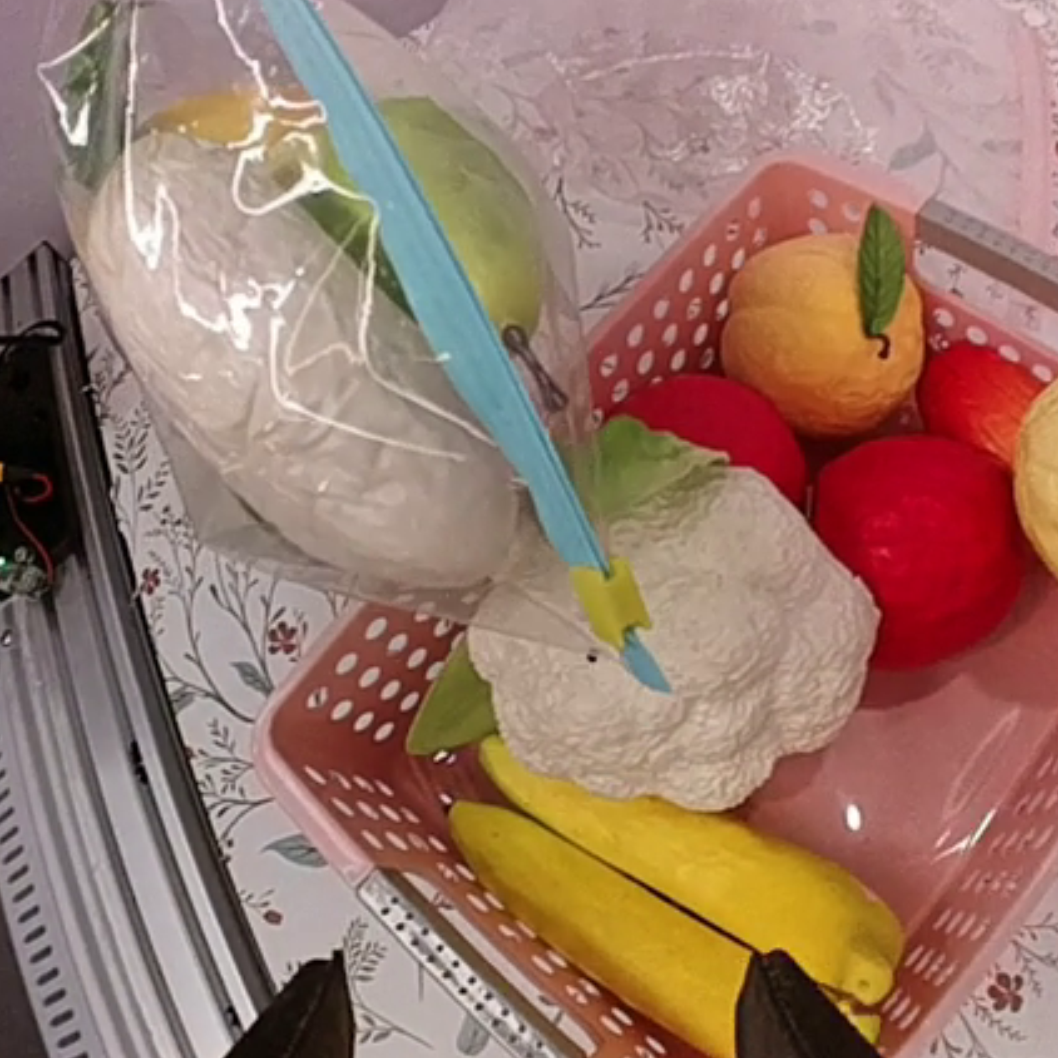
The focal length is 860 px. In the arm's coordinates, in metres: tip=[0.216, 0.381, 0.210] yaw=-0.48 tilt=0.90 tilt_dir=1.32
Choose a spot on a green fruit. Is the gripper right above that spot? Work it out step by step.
Green fruit: pixel (487, 216)
Spot straight below the gripper: (696, 942)
Error right in the image ≈ -0.011 m
Error up in the image ≈ 0.138 m
Image right, in the arm's axes = (cos(yaw), sin(yaw)) = (cos(-0.48), sin(-0.48)) = (0.887, -0.462)
Image up, in the arm's axes = (-sin(yaw), cos(yaw)) = (0.462, 0.887)
Move = error right × image right + error up × image up = -0.011 × (0.887, -0.462) + 0.138 × (0.462, 0.887) = (0.054, 0.127) m
Target = tip + move = (0.216, 0.381) + (0.054, 0.127) = (0.270, 0.508) m
Length of the move = √(0.054² + 0.127²) = 0.138 m
Lined up (within 0.02 m)? 0.138 ≥ 0.02, so no
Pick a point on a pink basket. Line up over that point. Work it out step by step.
Pink basket: pixel (956, 788)
Spot straight below the gripper: (696, 942)
Error right in the image ≈ 0.091 m
Error up in the image ≈ 0.042 m
Image right, in the arm's axes = (cos(yaw), sin(yaw)) = (cos(-0.48), sin(-0.48)) = (0.887, -0.462)
Image up, in the arm's axes = (-sin(yaw), cos(yaw)) = (0.462, 0.887)
Move = error right × image right + error up × image up = 0.091 × (0.887, -0.462) + 0.042 × (0.462, 0.887) = (0.100, -0.005) m
Target = tip + move = (0.216, 0.381) + (0.100, -0.005) = (0.316, 0.376) m
Length of the move = √(0.100² + (-0.005)²) = 0.100 m
Lined up already (within 0.02 m)? 0.100 ≥ 0.02, so no
